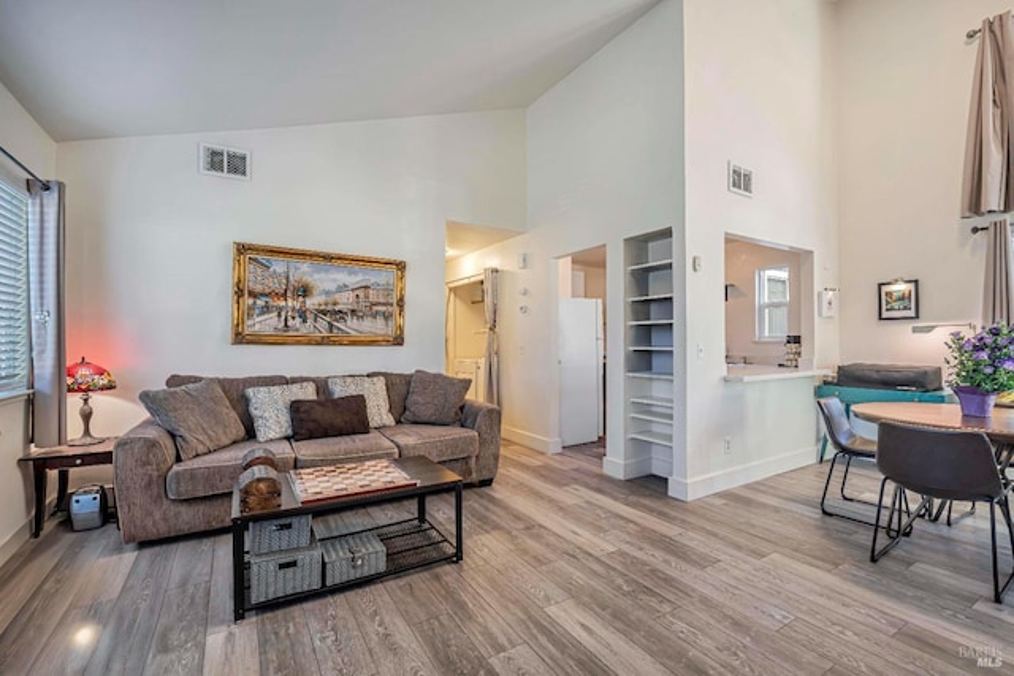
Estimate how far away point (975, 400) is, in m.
2.72
